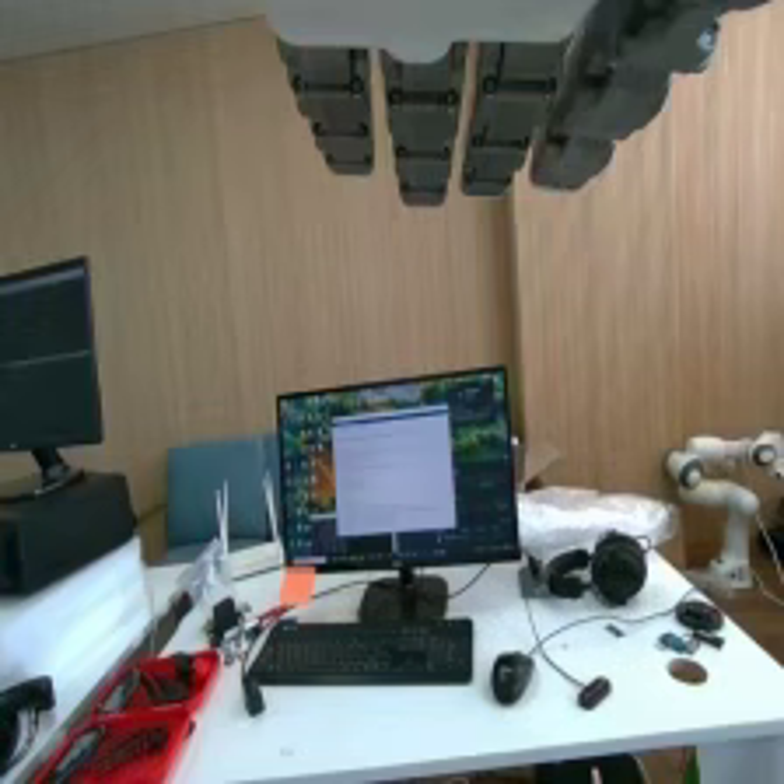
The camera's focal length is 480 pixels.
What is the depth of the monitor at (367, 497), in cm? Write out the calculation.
Real size ≈ 53.1 cm
Opposite edges: (285, 504), (512, 487)
Size in pixels = √((512 - 285)² + (504 - 487)²) = 228 px
Distance from the camera = focal length · real size / size in pixels = 480 · 53.1 / 228 = 111.8 cm
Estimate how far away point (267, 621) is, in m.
1.12
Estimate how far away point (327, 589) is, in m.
1.23
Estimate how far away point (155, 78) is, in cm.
258.8
